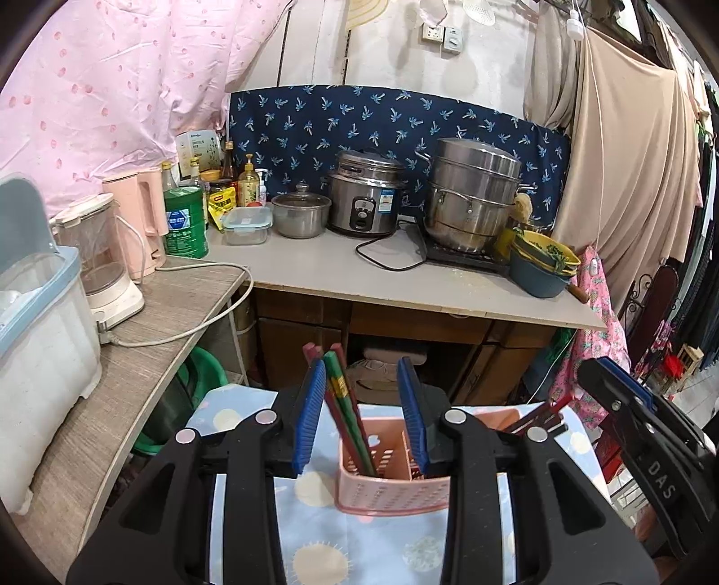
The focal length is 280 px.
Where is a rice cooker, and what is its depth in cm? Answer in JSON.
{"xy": [365, 186], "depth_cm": 77.9}
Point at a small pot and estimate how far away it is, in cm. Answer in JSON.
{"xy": [300, 214], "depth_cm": 78.2}
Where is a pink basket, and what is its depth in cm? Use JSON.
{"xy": [400, 490], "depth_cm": 19.7}
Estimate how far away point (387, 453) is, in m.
0.262
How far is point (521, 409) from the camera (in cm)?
40.0
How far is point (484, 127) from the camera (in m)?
0.861
